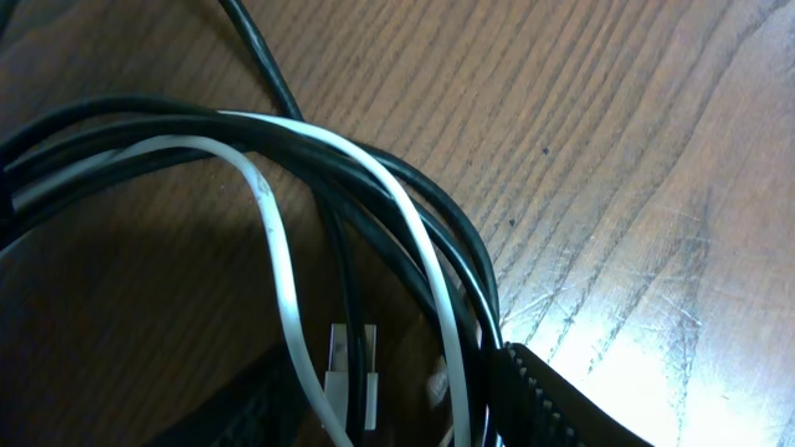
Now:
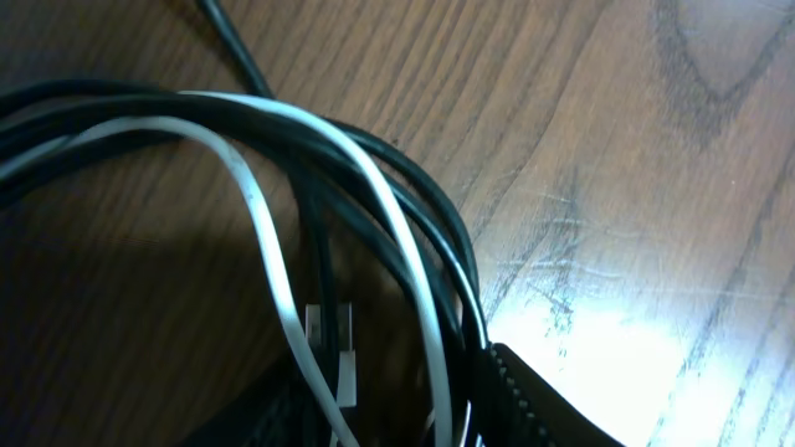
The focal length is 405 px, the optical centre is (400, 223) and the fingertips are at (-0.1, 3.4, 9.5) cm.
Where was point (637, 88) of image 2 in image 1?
[773, 117]
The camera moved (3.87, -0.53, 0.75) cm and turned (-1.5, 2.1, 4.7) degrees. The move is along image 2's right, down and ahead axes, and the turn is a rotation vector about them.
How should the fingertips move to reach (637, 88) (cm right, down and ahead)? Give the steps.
In image 1: (773, 117)
Lens distortion: small
Corrected for the turn = (773, 117) rotated by (1.5, -2.1, -4.7) degrees = (739, 80)
Shift in x = 739 - 637 = 102 px
Pixels from centre = 739 - 400 = 339 px
Depth = (focal length * move right - pixels from centre * move ahead) / shift = (405 * 3.87 - 339 * 0.75) / 102 = (1567.35 - 254.25) / 102 = 1313.1 / 102 = 12.9 cm
Right of the camera: about 7.7 cm
Down from the camera: about -4.4 cm
From the fingertips = (right, down, depth) - fingertips = (7.7, -4.4, 12.9) - (-0.1, 3.4, 9.5) = (7.8, -7.8, 3.4) cm
Between the fingers? no
